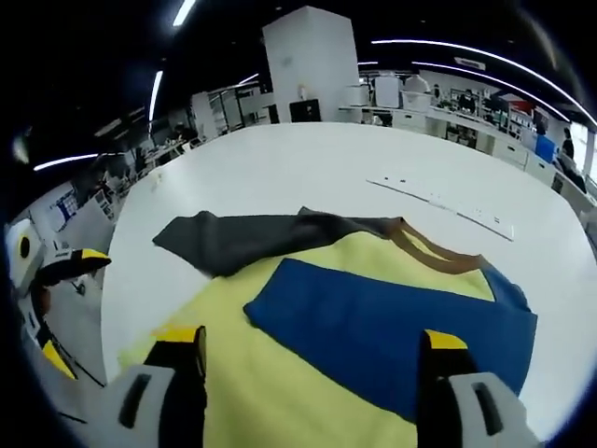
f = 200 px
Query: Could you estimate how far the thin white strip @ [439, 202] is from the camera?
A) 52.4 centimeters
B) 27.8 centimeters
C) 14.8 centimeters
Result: B) 27.8 centimeters
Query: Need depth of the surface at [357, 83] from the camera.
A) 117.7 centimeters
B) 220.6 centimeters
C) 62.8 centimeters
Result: B) 220.6 centimeters
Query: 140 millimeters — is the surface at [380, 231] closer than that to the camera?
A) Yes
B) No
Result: B) No
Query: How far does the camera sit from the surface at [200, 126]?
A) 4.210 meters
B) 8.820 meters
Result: A) 4.210 meters
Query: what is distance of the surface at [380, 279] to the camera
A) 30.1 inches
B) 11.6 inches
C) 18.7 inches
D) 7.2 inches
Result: D) 7.2 inches
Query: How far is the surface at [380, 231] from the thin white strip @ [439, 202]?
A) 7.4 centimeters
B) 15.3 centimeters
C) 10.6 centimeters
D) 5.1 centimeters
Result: B) 15.3 centimeters
